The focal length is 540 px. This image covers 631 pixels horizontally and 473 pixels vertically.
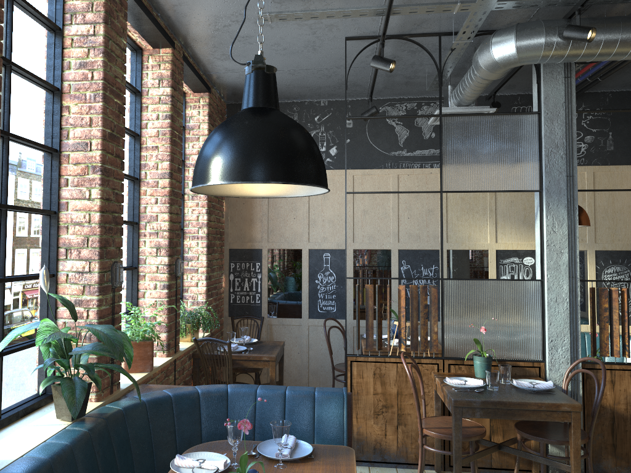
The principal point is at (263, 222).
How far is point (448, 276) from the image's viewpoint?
580cm

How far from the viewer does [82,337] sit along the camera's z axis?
294 centimetres

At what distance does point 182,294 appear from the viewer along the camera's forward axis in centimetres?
535

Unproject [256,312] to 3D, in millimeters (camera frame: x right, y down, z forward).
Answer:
(-86, 1006, 6062)

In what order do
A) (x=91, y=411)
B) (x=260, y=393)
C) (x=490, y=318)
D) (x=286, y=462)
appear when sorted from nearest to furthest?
(x=286, y=462) → (x=91, y=411) → (x=260, y=393) → (x=490, y=318)

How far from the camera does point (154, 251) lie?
13.7ft

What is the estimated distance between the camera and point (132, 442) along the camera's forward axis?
2787 millimetres

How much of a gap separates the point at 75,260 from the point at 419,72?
3.69 m

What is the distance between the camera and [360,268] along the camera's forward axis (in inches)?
233

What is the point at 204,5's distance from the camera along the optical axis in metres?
3.74

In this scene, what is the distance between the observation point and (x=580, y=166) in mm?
5663

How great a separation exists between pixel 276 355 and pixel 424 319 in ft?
4.30

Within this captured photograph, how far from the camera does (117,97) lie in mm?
3167

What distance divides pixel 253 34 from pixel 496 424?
3481 millimetres

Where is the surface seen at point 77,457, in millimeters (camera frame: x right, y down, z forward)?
(-790, 1001, 2313)

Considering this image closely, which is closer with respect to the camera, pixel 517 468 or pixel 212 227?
pixel 517 468

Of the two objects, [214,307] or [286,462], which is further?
[214,307]

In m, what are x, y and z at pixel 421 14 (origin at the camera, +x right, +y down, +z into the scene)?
(1.12, -1.49, 3.88)

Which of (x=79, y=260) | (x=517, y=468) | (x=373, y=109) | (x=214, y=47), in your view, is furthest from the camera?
(x=373, y=109)

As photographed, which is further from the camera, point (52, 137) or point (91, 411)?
point (52, 137)

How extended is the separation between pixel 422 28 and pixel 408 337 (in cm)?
304

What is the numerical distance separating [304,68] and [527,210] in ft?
9.27

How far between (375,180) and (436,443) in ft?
9.36
